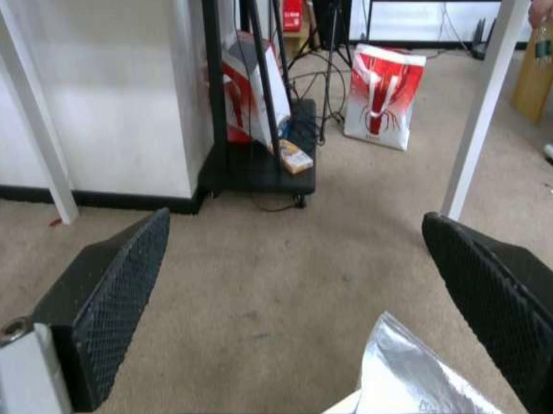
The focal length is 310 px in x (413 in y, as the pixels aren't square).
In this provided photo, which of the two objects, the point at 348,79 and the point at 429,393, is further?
the point at 348,79

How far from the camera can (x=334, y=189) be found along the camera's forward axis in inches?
45.39

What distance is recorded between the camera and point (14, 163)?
3.355 feet

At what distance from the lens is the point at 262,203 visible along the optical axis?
1087mm

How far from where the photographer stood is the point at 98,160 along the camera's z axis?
0.996 metres

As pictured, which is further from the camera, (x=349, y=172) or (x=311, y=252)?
(x=349, y=172)

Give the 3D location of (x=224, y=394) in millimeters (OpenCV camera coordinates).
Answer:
(-109, 292, 633)

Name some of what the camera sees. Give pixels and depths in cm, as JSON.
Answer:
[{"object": "black rack", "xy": [255, 166], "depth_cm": 110.9}]

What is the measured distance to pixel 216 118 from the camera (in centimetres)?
101.2

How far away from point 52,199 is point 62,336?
1.273 metres

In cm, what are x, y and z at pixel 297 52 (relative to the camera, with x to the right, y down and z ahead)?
(15.9, -87.9, 232.3)

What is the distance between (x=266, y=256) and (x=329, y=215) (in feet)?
0.865

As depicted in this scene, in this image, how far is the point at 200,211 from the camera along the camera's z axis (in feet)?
3.467

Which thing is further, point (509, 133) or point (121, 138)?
point (509, 133)

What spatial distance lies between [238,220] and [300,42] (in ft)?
5.491

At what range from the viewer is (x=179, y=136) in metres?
0.931

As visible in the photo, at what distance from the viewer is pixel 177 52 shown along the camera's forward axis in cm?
86.1

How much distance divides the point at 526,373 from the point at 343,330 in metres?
0.696
